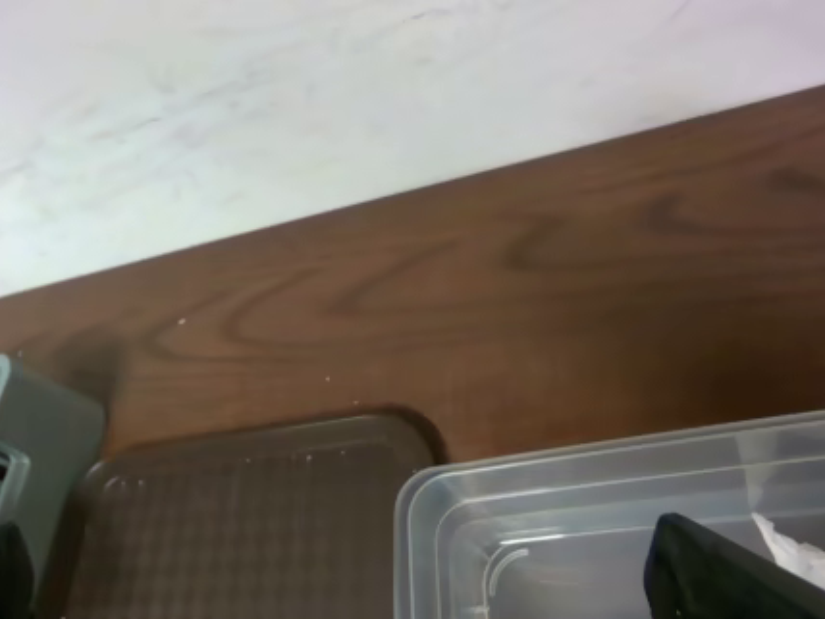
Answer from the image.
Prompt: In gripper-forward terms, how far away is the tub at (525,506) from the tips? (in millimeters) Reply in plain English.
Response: The approach-axis offset between the TCP and the tub at (525,506) is 168 millimeters.

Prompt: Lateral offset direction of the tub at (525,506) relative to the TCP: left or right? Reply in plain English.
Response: Relative to the end effector, the tub at (525,506) falls on the right.

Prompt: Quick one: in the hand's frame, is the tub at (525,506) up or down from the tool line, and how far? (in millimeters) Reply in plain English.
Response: The up/down offset of the tub at (525,506) from the tool axis, in the gripper frame, is 123 millimeters down.

